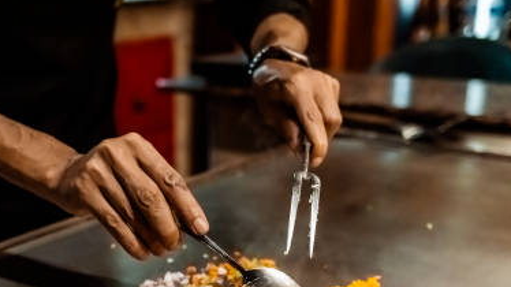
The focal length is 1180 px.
(1) Check whether the two-pronged fork @ (297, 200) measures more than 0.019 meters from side to side. (yes/no)
Solution: yes
(2) depth of the two-pronged fork @ (297, 200)
Measure in m. A rough figure will do. Just the number.
Solution: 1.3
(3) Which one is deeper in the image, the metal spoon @ (257, 276) or the black beaded bracelet @ (276, 56)?
Solution: black beaded bracelet
